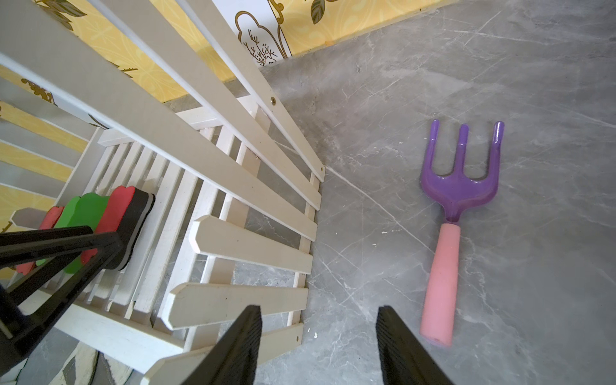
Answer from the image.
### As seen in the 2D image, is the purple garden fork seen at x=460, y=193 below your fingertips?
No.

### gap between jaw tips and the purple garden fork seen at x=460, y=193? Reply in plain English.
212 mm.

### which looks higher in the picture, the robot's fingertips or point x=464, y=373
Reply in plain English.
The robot's fingertips are higher in the picture.

